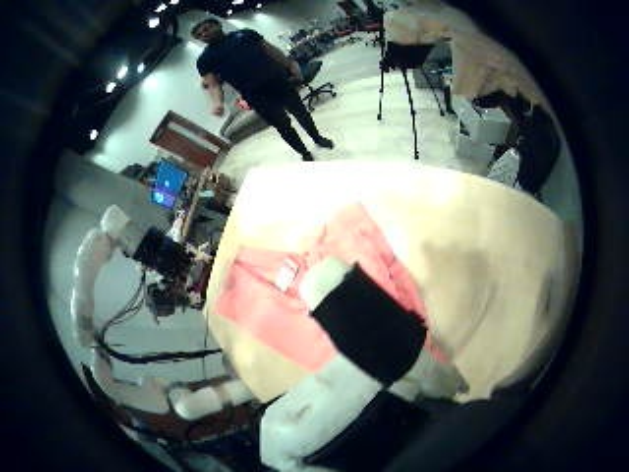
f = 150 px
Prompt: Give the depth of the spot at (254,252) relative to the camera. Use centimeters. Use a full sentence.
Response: From the viewpoint of this photo, the spot at (254,252) is 42.8cm away.

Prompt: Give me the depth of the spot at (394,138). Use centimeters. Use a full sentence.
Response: Along the camera's viewing axis, the spot at (394,138) is 100.4cm out.

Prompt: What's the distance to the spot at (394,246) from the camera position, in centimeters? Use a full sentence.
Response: The z-distance from the camera to the spot at (394,246) is 23.6cm.

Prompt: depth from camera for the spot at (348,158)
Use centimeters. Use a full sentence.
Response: The camera is separated from the spot at (348,158) by 121.9cm.

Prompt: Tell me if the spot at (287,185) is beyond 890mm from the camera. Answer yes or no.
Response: No

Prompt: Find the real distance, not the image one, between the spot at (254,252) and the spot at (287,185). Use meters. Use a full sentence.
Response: distance from the spot at (254,252) to the spot at (287,185) is roughly 0.227m

